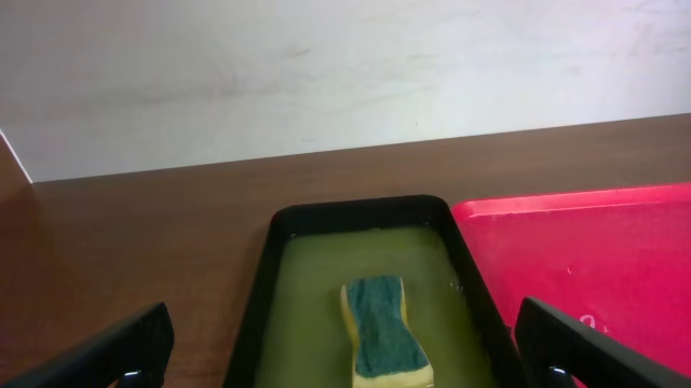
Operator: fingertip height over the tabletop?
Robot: 16.3cm
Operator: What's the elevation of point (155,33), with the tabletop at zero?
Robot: 21.9cm
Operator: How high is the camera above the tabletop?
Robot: 23.8cm
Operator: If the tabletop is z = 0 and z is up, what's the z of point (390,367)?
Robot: 2.8cm
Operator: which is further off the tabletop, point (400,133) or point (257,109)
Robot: Point (257,109)
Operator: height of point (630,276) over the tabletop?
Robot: 0.0cm
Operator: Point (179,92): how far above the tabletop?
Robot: 13.0cm
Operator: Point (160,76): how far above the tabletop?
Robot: 15.8cm
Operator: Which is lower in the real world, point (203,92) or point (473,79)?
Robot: Point (473,79)
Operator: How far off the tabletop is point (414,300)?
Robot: 0.0cm
